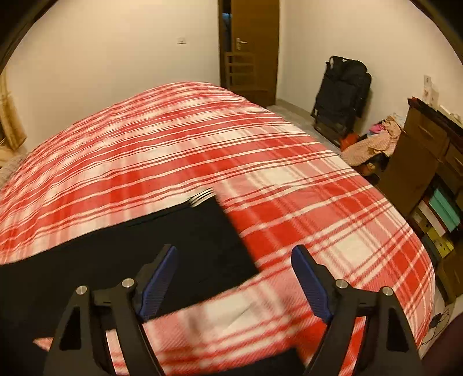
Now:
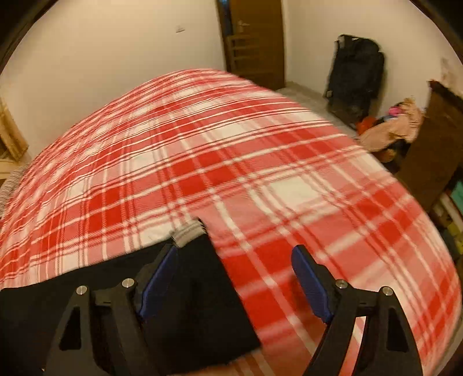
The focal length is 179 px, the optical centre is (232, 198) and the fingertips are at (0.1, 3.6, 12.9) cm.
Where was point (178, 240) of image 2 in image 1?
[195, 201]
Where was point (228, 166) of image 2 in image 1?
[230, 159]
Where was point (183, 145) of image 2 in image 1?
[193, 143]
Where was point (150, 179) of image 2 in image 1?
[167, 165]
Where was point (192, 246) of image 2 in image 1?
[205, 204]
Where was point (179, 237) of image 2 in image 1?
[195, 199]
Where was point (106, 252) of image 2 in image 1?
[129, 215]
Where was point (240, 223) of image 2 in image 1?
[240, 191]
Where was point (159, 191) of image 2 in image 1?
[176, 173]
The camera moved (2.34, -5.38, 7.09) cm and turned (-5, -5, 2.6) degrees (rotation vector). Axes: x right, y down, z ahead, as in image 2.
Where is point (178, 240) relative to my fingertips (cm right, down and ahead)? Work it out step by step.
Match in image 1: (195, 201)
Lens distortion: small
With the camera's turn undone = (195, 201) rotated by (5, 5, -2.6) degrees = (211, 187)
Parallax in y = 187 - 240 = -53 px
Pixels from centre = 187 - 198 = -11 px
Depth = (focal length * move down - pixels from centre * move ahead) / parallax = (179 * (-5.38) - (-11) * 7.09) / (-53) = (-963.02 - (-77.99)) / (-53) = -885.03 / (-53) = 16.7 cm
Right of the camera ~ -5.3 cm
Down from the camera ~ 4.1 cm
From the fingertips = (right, down, depth) - fingertips = (-5.3, 4.1, 16.7) - (0.1, 3.6, 12.9) = (-5.4, 0.5, 3.8) cm
Is that point where the fingertips would close? no
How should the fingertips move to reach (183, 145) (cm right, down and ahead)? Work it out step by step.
Match in image 1: (193, 143)
Lens distortion: small
With the camera's turn undone = (193, 143) rotated by (5, 5, -2.6) degrees = (205, 128)
Parallax in x = 205 - 183 = 22 px
Pixels from centre = 205 - 232 = -27 px
Depth = (focal length * move right - pixels from centre * move ahead) / parallax = (179 * 2.34 - (-27) * 7.09) / 22 = (418.86 - (-191.43)) / 22 = 610.29 / 22 = 27.7 cm
Right of the camera ~ -8.0 cm
Down from the camera ~ -8.8 cm
From the fingertips = (right, down, depth) - fingertips = (-8.0, -8.8, 27.7) - (0.1, 3.6, 12.9) = (-8.1, -12.4, 14.8) cm
Is that point where the fingertips would close? no
